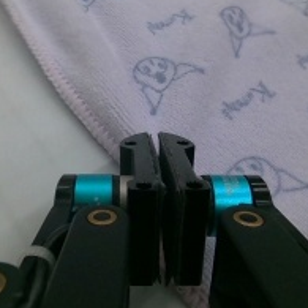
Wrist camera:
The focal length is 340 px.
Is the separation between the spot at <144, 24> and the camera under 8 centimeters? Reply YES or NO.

NO

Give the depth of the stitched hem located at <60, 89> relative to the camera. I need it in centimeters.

12.0

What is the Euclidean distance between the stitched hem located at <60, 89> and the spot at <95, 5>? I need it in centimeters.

6.0

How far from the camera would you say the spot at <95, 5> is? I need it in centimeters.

15.7

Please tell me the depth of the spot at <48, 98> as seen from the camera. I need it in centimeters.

12.5

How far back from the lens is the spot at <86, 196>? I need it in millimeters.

79

